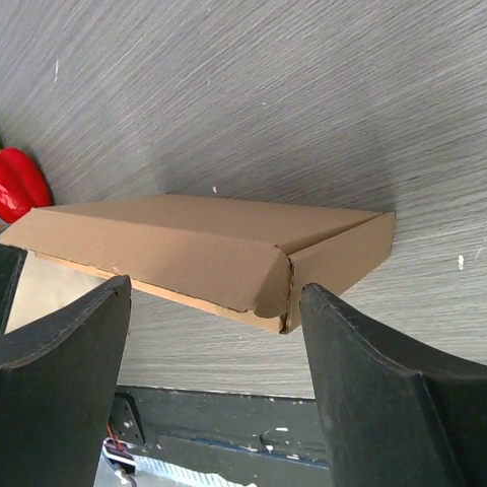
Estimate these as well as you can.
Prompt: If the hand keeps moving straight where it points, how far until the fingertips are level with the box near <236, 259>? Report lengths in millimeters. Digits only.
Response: 14

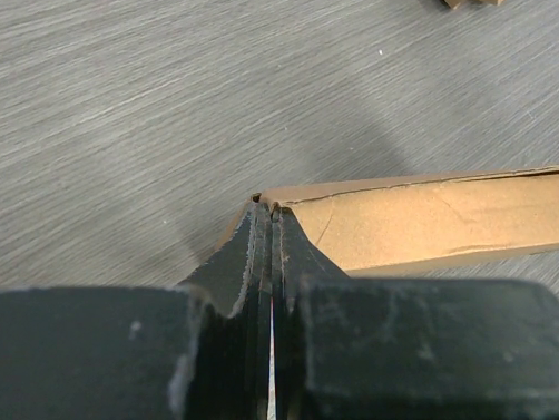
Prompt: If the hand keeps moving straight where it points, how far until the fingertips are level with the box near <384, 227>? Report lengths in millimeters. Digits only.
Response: 6

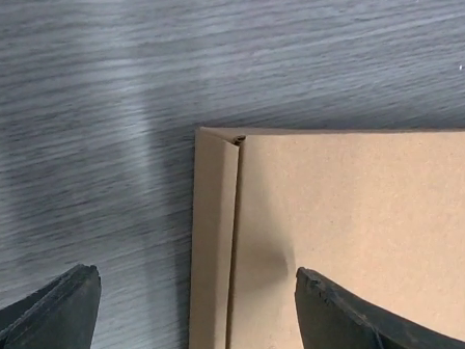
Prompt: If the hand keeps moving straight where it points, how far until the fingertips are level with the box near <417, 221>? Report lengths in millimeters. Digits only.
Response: 35

